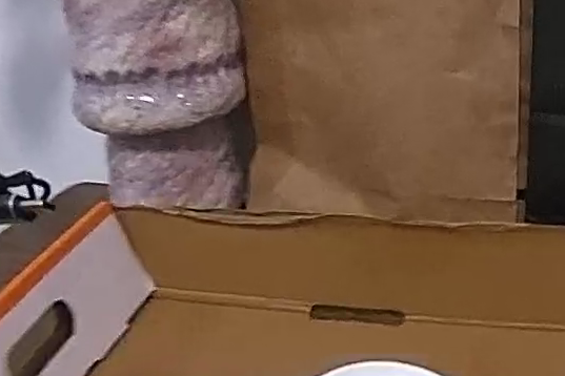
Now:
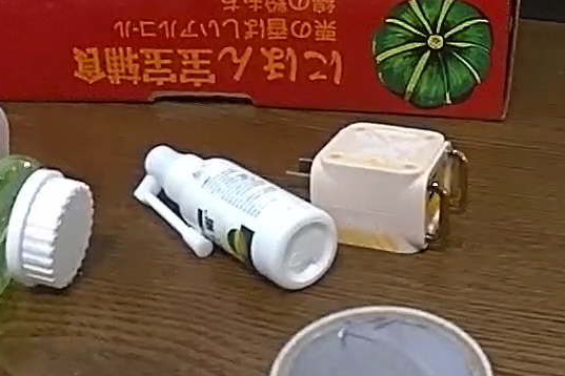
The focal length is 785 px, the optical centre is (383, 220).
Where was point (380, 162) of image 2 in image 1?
out of view
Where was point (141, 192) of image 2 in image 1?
out of view
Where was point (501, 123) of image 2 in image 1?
out of view
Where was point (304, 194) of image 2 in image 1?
out of view
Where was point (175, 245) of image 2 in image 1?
out of view
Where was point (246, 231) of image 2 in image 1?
out of view
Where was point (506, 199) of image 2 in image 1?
out of view
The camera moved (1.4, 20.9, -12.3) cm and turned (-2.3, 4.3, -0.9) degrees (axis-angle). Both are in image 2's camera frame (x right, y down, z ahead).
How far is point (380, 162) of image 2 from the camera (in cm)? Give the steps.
Match in image 1: out of view, so can't triangulate
Depth ≈ 27.6 cm
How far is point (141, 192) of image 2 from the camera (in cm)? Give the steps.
Match in image 1: out of view, so can't triangulate
Depth ≈ 31.0 cm
